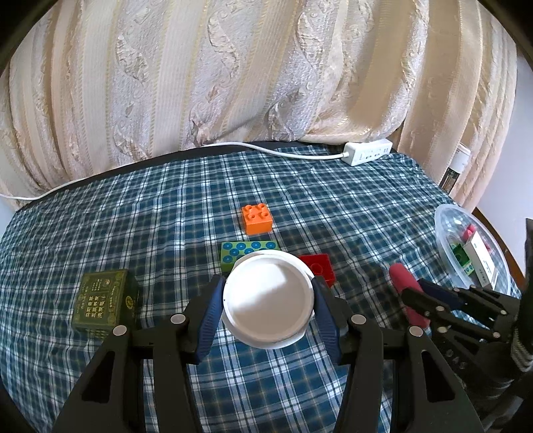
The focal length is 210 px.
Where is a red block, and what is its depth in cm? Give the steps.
Location: (319, 263)
Edges: (311, 254), (335, 280)
Apparent span = √((335 − 311)² + (280 − 254)²) = 35 px
Actual span ≈ 3.5 cm
Depth = focal length × actual span / apparent span = 210 × 3.5 / 35 = 21.0 cm
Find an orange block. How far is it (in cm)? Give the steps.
Location: (256, 217)
Edges: (254, 205), (260, 233)
Apparent span = √((260 − 254)² + (233 − 205)²) = 29 px
Actual span ≈ 3.5 cm
Depth = focal length × actual span / apparent span = 210 × 3.5 / 29 = 25.3 cm
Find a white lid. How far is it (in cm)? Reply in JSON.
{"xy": [269, 298], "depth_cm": 10.9}
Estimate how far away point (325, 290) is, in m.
0.100
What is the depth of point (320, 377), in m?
0.135
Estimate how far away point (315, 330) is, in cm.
16.7
